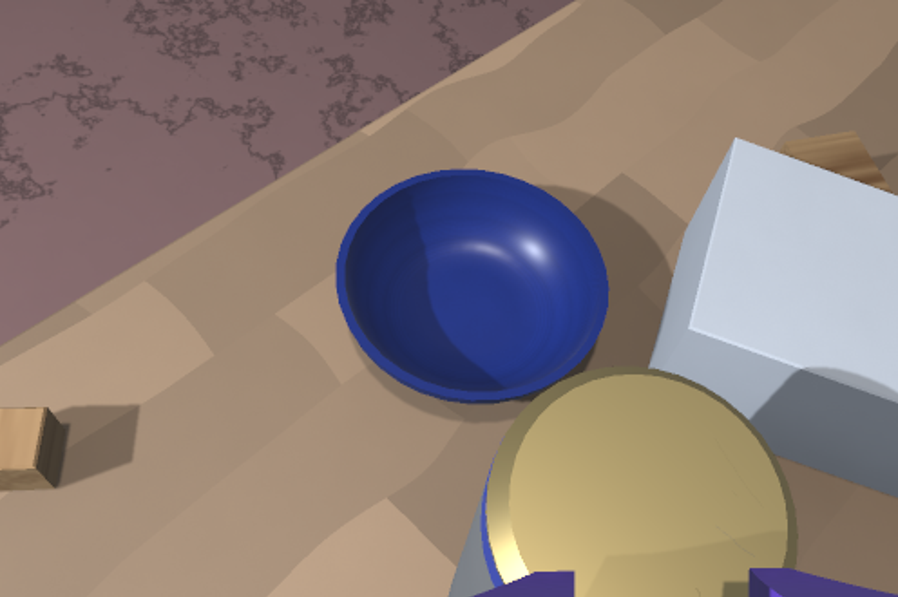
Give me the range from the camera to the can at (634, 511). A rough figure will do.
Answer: 17 cm from the camera.
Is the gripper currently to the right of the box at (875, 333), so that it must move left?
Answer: no
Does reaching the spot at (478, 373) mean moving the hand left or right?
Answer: The spot at (478, 373)? left.
